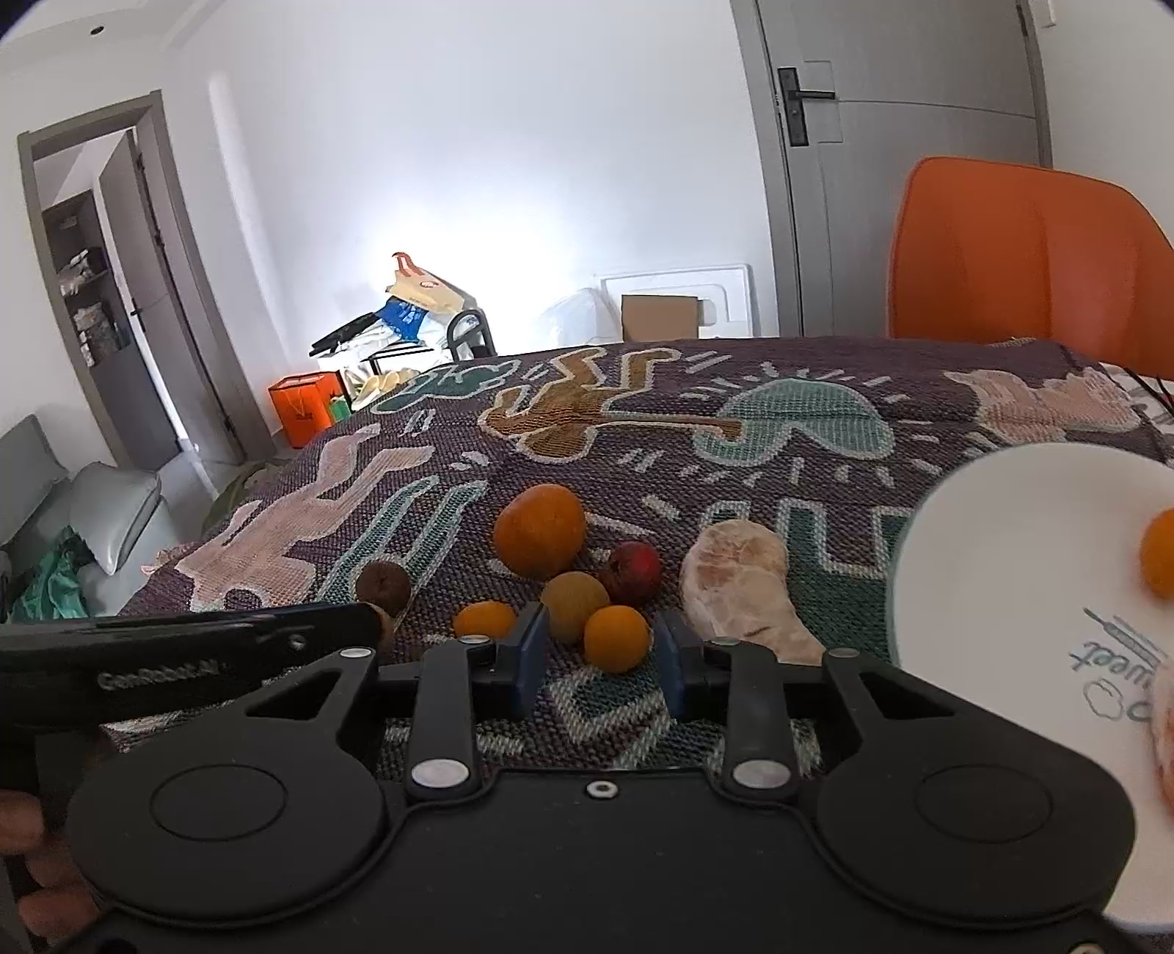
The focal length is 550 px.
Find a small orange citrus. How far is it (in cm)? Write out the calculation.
Position in the image: (617, 641)
Endpoints: (617, 605), (617, 674)
Span in pixels = 674 - 605 = 69 px
True span ≈ 2.5 cm
Distance = focal length × true span / span in pixels = 550 × 2.5 / 69 = 19.9 cm
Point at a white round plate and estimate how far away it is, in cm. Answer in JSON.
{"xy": [1021, 604], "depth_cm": 15.7}
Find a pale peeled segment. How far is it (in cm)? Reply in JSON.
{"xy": [735, 568], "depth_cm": 20.1}
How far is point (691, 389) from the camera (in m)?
0.355
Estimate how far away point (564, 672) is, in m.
0.194
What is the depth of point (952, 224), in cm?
48.8
